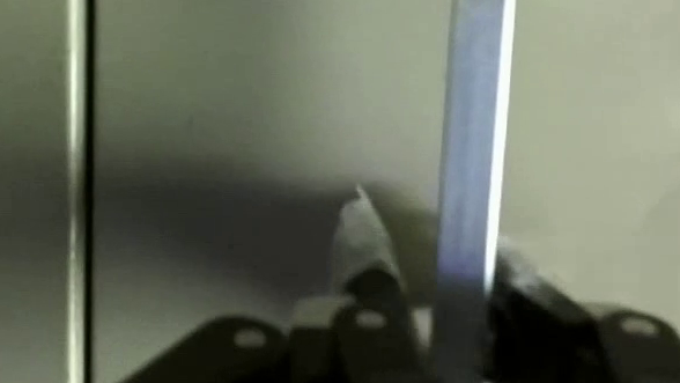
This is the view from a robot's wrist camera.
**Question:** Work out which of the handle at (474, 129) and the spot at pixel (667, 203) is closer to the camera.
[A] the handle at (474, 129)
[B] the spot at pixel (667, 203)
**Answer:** A

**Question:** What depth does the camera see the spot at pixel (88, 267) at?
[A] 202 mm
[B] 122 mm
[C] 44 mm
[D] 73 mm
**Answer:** A

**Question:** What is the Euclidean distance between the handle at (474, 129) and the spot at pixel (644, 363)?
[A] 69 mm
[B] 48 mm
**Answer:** B

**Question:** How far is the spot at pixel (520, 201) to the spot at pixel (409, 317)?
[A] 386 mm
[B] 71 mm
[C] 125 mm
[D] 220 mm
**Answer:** B

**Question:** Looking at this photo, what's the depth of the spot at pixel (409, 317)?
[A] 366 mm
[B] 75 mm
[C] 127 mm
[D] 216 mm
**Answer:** C

